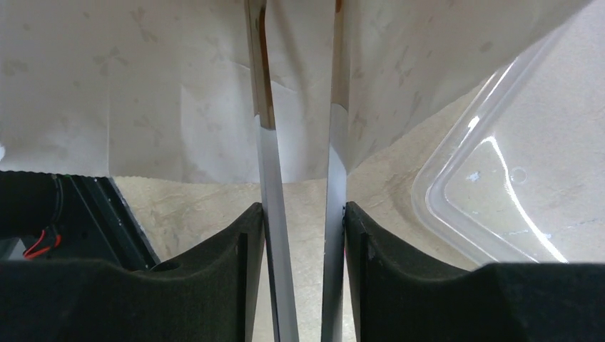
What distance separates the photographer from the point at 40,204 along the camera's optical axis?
0.729 ft

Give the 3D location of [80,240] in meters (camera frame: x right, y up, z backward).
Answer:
(-0.178, -0.051, -0.238)

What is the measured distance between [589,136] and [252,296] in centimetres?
20.9

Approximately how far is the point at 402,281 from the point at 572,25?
0.211 metres

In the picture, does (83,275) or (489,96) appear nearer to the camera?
(83,275)

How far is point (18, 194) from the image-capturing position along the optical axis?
20.8 cm

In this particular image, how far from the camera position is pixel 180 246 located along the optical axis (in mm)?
235

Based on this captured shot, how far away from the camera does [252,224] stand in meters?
0.112

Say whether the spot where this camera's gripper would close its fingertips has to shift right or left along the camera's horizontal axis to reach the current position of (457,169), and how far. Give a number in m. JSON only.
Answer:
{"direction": "right", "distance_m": 0.096}

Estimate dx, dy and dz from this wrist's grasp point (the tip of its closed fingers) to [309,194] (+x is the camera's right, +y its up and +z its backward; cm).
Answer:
(0.2, 0.3, -6.4)

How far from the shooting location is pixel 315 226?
214 mm

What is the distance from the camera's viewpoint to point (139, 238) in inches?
9.49

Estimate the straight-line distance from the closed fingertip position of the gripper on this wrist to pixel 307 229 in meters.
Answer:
0.069

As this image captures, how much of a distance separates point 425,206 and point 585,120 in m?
0.104

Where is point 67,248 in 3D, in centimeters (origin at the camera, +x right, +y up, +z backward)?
(-19.1, -5.8, -24.1)

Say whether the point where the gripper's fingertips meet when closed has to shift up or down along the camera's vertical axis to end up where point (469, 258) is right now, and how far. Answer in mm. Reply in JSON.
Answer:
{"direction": "down", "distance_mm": 38}

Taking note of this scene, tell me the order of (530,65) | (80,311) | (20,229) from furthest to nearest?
(20,229) > (530,65) > (80,311)

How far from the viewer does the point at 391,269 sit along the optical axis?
0.226ft

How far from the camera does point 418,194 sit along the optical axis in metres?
0.199

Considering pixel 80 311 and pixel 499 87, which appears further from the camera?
pixel 499 87

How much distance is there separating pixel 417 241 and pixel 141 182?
0.208m

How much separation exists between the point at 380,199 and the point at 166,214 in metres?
0.160

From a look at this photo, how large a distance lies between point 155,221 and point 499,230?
242mm

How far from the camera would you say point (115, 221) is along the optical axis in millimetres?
240

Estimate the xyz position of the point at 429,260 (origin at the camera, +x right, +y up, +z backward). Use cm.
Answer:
(3.2, -2.2, -8.0)

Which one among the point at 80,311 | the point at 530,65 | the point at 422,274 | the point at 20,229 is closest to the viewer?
the point at 80,311

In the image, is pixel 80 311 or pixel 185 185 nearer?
pixel 80 311
